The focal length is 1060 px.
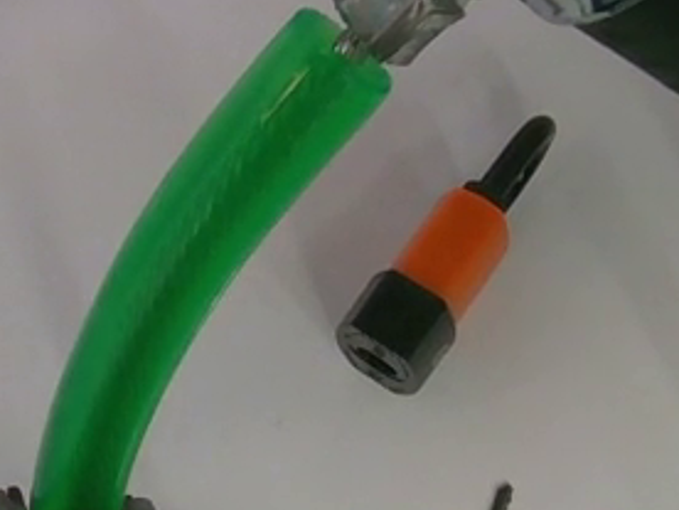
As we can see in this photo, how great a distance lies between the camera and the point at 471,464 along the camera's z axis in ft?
0.92

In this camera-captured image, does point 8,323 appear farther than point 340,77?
Yes

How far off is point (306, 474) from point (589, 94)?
123 millimetres

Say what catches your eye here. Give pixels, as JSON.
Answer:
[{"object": "green plastic-sheathed cable", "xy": [158, 287]}]

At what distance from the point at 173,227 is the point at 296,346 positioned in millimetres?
189

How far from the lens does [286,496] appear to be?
283 millimetres

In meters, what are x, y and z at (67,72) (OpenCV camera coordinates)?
(-0.081, -0.055, 0.314)

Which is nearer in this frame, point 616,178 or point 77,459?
point 77,459

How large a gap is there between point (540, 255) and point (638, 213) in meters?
0.03

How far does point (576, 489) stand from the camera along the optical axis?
27.9 centimetres

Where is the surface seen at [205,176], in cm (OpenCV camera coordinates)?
(-1.3, -0.8, 10.4)

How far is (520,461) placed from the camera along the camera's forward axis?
0.28m

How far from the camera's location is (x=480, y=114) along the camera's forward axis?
0.30 m

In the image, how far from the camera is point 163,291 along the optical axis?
106mm

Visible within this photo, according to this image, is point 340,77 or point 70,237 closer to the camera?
point 340,77

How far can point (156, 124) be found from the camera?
309mm

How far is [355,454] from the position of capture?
284mm

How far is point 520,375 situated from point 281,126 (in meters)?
0.20
